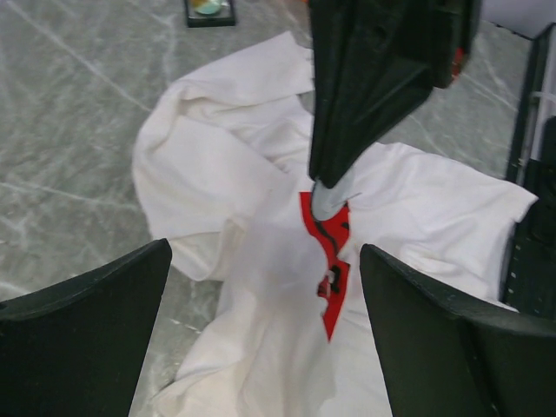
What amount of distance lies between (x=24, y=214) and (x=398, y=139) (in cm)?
45.7

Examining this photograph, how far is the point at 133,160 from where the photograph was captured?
369 mm

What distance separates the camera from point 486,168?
457 mm

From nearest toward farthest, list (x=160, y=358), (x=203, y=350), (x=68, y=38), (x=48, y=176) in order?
(x=203, y=350)
(x=160, y=358)
(x=48, y=176)
(x=68, y=38)

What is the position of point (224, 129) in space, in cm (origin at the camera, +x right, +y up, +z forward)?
(-5.9, 9.2, 38.6)

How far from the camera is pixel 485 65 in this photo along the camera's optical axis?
0.51 meters

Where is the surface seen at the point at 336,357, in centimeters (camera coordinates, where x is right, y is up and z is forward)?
(6.3, -15.5, 35.7)

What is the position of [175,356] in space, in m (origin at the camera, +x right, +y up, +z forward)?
(-0.102, -0.148, 0.342)

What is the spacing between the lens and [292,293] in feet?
0.75

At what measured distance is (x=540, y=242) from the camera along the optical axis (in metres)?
0.43

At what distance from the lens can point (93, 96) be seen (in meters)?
0.42

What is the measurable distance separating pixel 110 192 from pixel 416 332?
37.6cm

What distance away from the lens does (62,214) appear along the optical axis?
37.1 centimetres

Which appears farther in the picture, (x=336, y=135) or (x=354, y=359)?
(x=354, y=359)

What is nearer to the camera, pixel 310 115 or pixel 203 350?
pixel 203 350

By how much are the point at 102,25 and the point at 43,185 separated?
23.5 centimetres

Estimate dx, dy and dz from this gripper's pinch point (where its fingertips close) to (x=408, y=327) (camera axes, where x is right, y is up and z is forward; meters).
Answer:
(0.043, -0.015, -0.054)

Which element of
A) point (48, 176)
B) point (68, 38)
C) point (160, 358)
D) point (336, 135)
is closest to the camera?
point (336, 135)

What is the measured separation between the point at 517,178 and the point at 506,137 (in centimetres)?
6.2

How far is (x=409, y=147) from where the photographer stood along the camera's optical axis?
1.430ft

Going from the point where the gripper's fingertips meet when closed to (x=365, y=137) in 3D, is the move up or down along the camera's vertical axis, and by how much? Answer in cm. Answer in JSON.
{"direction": "up", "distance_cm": 5.7}

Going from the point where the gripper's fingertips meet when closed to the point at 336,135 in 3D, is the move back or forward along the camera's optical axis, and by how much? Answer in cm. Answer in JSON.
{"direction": "forward", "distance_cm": 2.0}

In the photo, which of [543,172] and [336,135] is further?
[543,172]

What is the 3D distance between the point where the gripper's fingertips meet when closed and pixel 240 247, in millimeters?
158

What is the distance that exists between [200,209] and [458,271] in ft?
0.97

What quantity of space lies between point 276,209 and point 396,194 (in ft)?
0.60

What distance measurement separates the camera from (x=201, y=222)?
1.208ft
